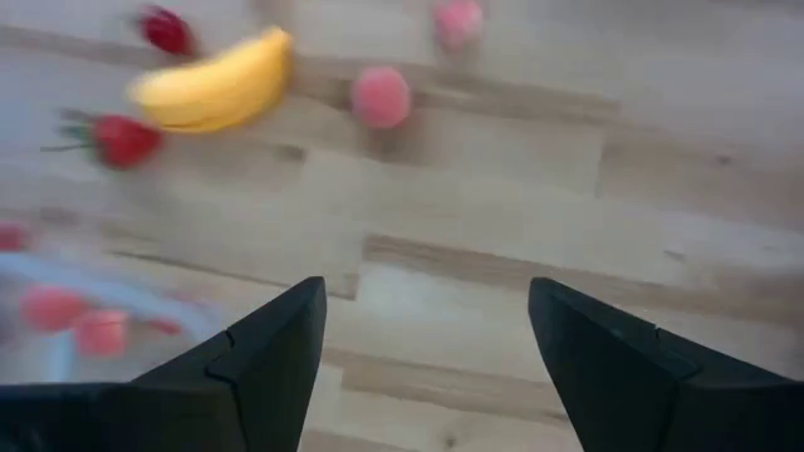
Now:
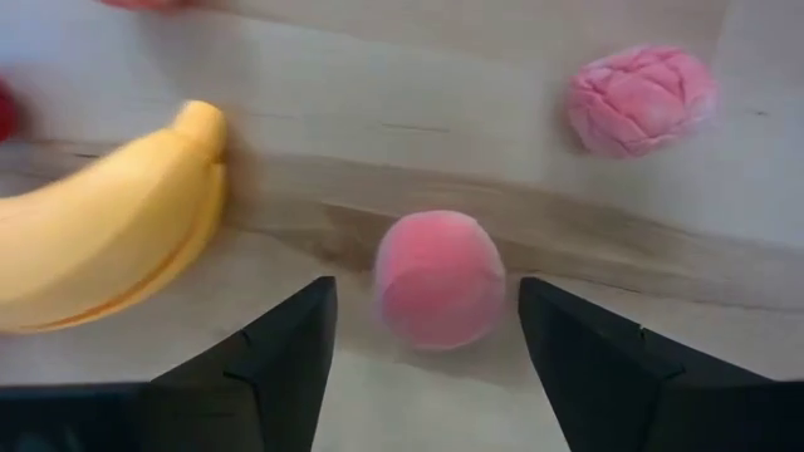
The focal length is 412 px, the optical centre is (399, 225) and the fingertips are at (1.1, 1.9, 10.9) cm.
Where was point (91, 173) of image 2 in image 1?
[232, 56]
